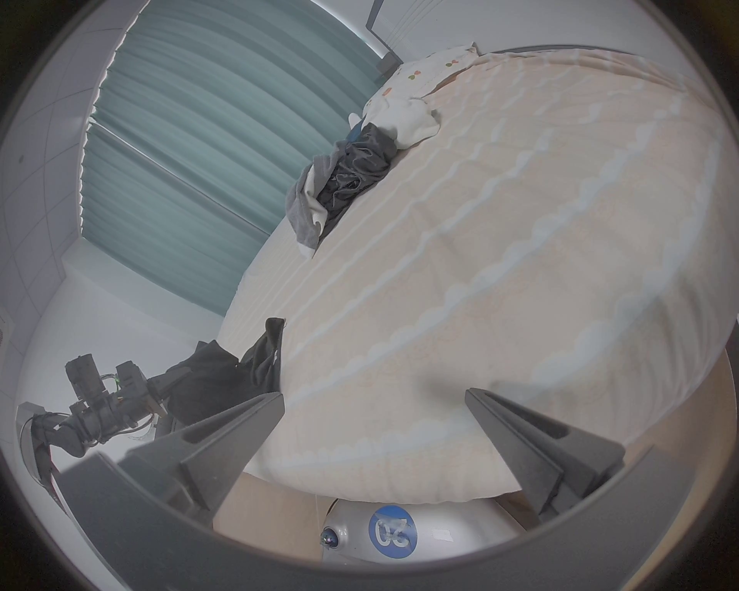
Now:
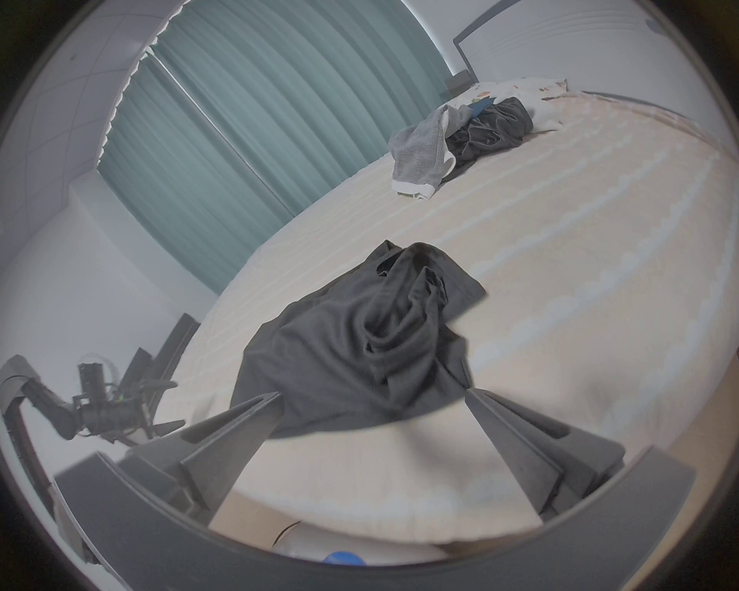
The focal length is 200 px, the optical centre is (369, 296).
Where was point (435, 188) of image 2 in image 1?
[315, 249]
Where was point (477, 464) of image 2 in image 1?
[275, 452]
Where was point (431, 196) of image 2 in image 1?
[311, 258]
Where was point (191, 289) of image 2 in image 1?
[200, 319]
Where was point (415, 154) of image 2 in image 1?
[296, 219]
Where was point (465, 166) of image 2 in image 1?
[339, 215]
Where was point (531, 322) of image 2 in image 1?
[298, 393]
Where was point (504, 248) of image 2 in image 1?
[310, 333]
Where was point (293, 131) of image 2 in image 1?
[245, 159]
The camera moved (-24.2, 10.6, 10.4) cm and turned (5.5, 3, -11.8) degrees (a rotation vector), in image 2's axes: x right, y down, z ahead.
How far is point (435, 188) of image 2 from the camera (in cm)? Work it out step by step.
Match in image 1: (315, 249)
Lens distortion: too large to triangulate
Depth: about 32.5 cm
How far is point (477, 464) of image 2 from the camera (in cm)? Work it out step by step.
Match in image 1: (275, 452)
Lens distortion: too large to triangulate
Depth: about 8.3 cm
